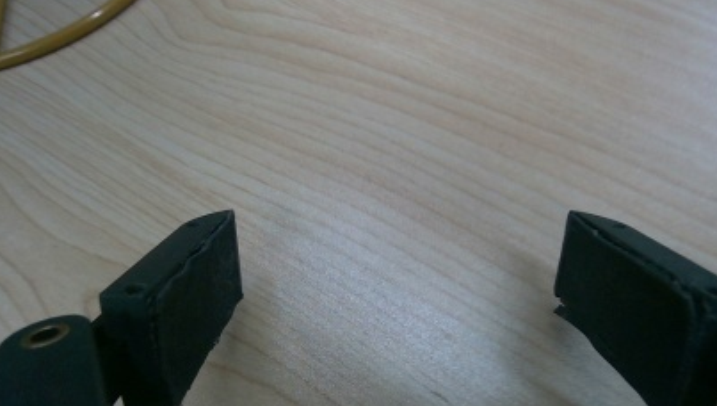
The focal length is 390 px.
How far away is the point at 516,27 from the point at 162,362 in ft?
0.543

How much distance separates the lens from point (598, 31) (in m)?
0.153

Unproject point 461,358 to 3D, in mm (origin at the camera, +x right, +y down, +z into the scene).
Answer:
(27, 41, 101)

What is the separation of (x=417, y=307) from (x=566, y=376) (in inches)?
1.63

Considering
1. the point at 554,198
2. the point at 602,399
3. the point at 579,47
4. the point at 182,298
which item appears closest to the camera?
the point at 182,298

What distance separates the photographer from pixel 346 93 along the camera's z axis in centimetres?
14.3

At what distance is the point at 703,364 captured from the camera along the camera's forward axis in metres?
0.058

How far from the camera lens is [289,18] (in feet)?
0.537

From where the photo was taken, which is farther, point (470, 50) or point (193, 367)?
point (470, 50)

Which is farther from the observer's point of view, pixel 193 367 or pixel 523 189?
pixel 523 189

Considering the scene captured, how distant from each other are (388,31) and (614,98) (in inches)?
3.50

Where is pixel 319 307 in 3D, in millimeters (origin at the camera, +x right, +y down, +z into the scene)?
(-11, 29, 108)

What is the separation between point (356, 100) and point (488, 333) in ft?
0.294

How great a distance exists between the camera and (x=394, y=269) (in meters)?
0.112

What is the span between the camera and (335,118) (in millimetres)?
138

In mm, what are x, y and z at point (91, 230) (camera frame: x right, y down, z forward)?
(-83, 9, 121)

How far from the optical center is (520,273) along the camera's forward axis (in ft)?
0.362

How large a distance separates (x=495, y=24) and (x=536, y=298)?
0.112m

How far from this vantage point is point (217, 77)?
5.90 inches

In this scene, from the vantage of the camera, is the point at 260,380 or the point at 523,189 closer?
the point at 260,380

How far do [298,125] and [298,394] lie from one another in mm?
86

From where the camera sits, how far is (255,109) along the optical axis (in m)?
0.142

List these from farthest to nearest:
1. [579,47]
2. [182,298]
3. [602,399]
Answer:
[579,47], [602,399], [182,298]
